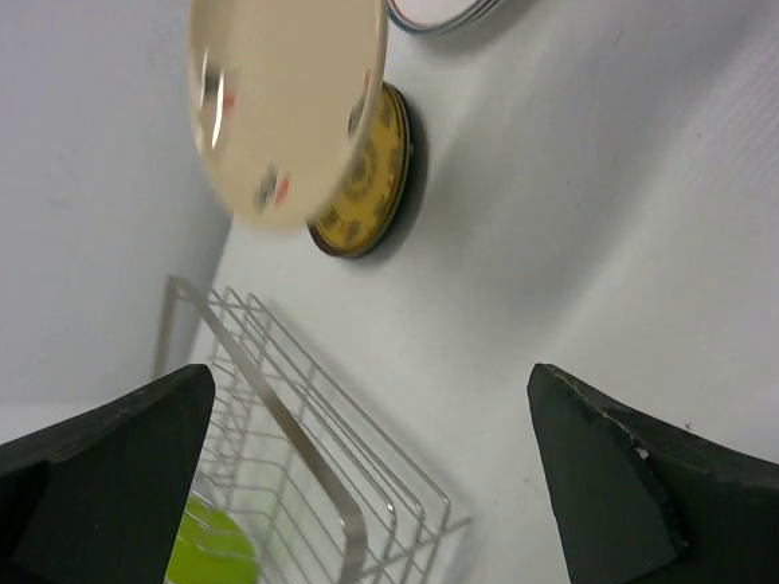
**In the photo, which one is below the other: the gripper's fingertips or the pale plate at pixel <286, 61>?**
the gripper's fingertips

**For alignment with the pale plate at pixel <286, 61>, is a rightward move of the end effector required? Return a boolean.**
false

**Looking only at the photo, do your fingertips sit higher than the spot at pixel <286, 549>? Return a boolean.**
true

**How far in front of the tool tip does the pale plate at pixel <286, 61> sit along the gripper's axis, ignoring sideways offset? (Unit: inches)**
6.4 inches

